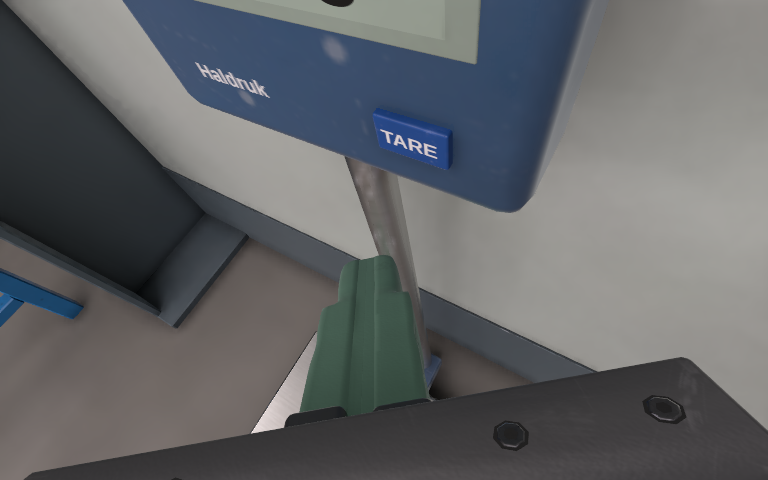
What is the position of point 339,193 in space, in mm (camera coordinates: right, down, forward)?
(-61, -63, 535)

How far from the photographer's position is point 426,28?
0.116m

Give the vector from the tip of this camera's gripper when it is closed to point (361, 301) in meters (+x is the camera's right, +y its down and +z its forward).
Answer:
(-0.003, 0.003, -0.032)

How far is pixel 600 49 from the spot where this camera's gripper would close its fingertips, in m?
0.177

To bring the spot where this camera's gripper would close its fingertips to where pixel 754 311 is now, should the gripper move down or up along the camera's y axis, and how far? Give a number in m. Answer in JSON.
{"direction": "down", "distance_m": 0.041}

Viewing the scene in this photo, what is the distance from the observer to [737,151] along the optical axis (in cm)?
21.6

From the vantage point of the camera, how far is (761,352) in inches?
13.62

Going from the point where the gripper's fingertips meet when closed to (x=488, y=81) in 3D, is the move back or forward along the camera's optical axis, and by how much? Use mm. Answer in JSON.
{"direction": "back", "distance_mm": 31}

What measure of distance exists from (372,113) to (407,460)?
0.451ft

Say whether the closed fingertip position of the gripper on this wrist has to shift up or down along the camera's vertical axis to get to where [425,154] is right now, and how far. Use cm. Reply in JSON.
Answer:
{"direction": "up", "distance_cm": 5.0}

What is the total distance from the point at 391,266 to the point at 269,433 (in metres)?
0.080

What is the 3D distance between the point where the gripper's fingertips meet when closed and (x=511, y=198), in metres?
0.068

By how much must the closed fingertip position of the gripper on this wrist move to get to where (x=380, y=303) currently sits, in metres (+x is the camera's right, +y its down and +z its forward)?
(0.003, 0.003, -0.037)

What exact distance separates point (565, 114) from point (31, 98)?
870 mm

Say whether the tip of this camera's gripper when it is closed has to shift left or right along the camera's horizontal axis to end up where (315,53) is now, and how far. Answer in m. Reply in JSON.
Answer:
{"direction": "left", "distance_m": 0.022}

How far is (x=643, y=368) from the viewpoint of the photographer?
6.0cm

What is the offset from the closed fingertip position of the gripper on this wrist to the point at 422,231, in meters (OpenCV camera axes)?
(0.053, -0.026, 0.346)

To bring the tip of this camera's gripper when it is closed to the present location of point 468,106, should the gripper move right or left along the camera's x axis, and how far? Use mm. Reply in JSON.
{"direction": "right", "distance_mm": 33}

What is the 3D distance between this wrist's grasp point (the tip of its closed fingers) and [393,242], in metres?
0.181

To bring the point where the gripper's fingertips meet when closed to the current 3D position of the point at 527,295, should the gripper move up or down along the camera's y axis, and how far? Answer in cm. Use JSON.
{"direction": "down", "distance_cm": 5.4}
